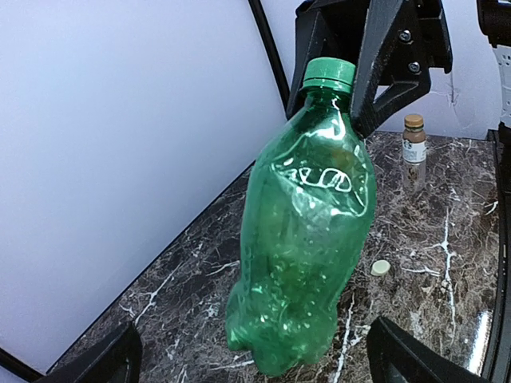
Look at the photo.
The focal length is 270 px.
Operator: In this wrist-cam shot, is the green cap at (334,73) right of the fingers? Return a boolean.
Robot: True
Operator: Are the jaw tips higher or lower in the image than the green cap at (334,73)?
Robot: Lower
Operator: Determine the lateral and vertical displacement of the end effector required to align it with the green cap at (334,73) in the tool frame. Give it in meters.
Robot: 0.037 m to the right / 0.090 m up
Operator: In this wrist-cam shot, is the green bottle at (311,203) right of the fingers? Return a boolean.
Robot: True
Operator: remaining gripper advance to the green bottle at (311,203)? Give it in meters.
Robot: 0.034 m
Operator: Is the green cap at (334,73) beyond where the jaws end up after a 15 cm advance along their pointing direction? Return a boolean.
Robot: False
